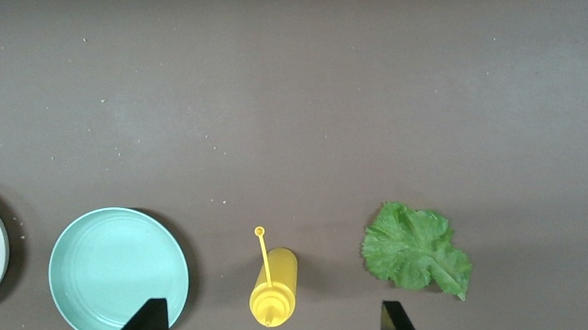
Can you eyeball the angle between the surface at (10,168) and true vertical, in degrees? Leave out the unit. 90
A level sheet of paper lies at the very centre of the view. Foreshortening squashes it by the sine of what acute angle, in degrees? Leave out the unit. 86
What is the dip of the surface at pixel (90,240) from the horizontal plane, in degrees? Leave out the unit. 11
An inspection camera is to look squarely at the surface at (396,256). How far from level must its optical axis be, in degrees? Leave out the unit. 82
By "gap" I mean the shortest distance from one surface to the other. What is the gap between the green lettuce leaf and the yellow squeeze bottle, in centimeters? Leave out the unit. 9
